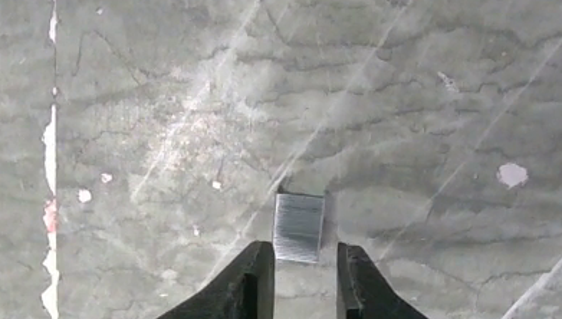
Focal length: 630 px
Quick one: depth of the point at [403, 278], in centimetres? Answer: 17.0 centimetres
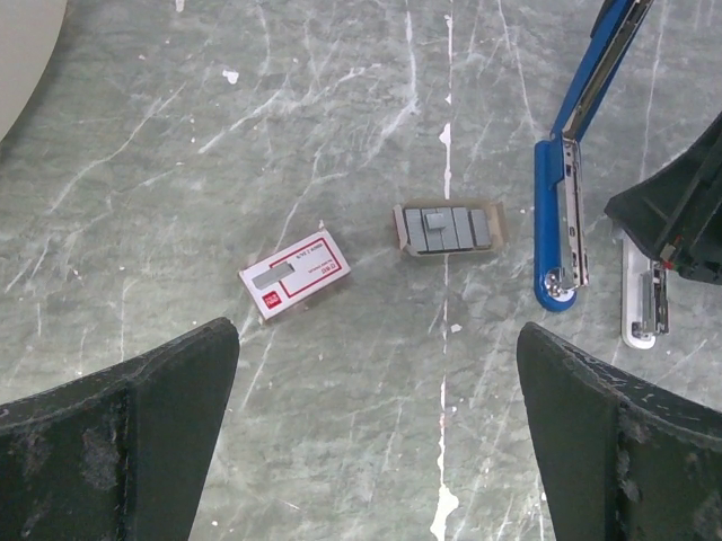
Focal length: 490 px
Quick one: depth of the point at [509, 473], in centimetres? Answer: 35.2 centimetres
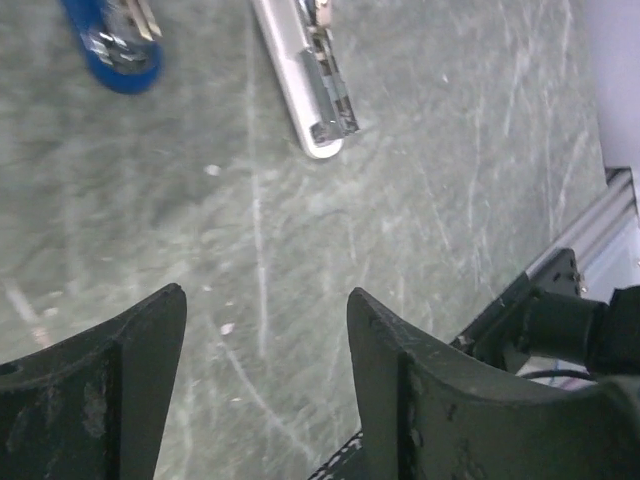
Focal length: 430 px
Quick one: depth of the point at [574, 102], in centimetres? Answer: 50.2 centimetres
